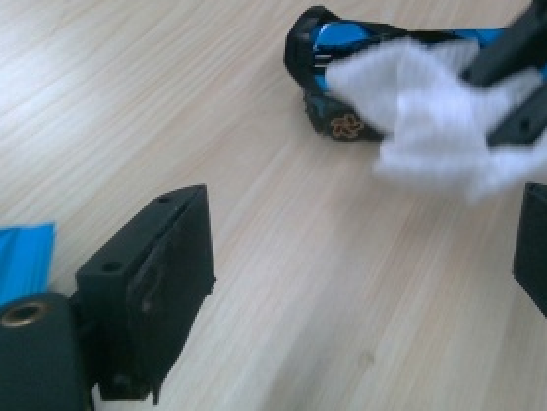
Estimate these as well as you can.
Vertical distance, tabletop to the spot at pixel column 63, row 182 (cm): 0.0
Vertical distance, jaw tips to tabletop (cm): 6.9
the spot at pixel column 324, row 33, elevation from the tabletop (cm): 3.0
